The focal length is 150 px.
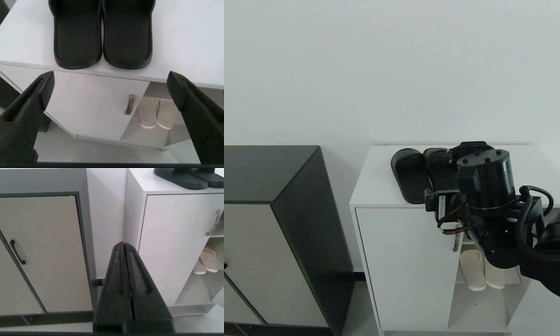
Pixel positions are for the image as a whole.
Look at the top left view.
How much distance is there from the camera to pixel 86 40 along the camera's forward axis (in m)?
0.28

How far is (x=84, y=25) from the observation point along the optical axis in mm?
292

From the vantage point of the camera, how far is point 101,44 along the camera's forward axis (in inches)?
11.54

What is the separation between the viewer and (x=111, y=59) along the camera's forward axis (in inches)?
10.76

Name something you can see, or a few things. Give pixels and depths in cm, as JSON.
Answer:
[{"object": "black slippers", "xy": [126, 39], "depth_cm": 28.2}]

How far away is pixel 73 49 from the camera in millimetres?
277

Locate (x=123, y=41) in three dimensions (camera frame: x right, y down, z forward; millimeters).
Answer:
(20, -79, 282)

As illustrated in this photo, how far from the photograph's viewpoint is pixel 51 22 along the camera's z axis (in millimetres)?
343

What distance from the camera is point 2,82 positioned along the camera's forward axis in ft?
1.86
